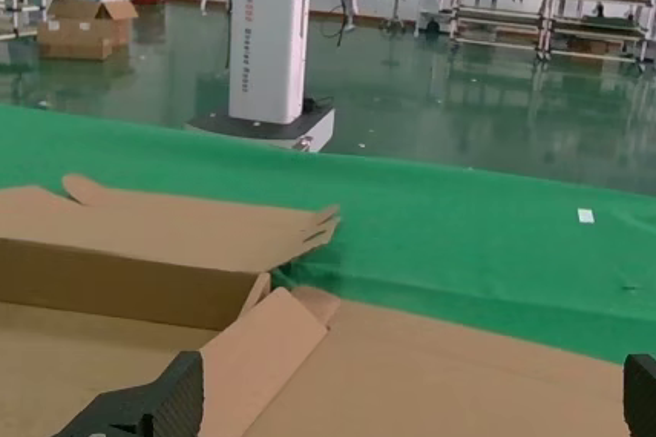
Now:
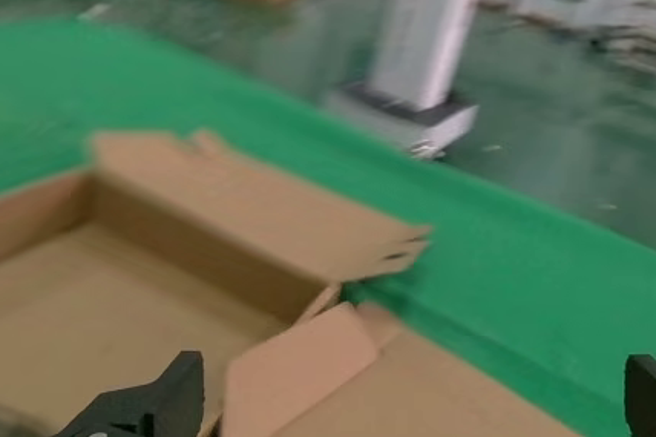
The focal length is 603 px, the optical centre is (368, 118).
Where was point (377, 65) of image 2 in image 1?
[230, 90]
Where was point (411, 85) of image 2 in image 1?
[269, 101]
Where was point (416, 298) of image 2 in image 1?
[342, 272]
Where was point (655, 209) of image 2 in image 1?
[516, 164]
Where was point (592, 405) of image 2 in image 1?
[530, 314]
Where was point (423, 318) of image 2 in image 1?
[356, 286]
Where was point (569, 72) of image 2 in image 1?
[409, 62]
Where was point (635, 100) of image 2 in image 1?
[473, 73]
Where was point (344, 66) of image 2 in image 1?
[192, 105]
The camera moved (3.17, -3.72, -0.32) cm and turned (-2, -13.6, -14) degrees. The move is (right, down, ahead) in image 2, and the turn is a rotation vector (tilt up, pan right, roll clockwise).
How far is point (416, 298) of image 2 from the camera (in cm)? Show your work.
Same point in image 1: (342, 272)
Lens distortion: small
With the camera's turn undone = (342, 272) rotated by (2, 13.6, 14) degrees = (450, 258)
Disparity in y = 258 − 298 = -40 px
Pixels from centre = 258 − 118 = 140 px
Depth = (focal length × move down − pixels from centre × move ahead) / disparity = (603 × (-3.72) − 140 × (-0.32)) / (-40) = (-2243.16 − (-44.8)) / (-40) = -2198.36 / (-40) = 55.0 cm
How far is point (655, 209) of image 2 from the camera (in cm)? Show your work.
Same point in image 1: (516, 164)
Lens distortion: small
With the camera's turn undone = (516, 164) rotated by (2, 13.6, 14) degrees = (663, 202)
Disparity in x = 663 − 655 = 8 px, too small to triangulate
Depth by eye ≈ 290.3 cm
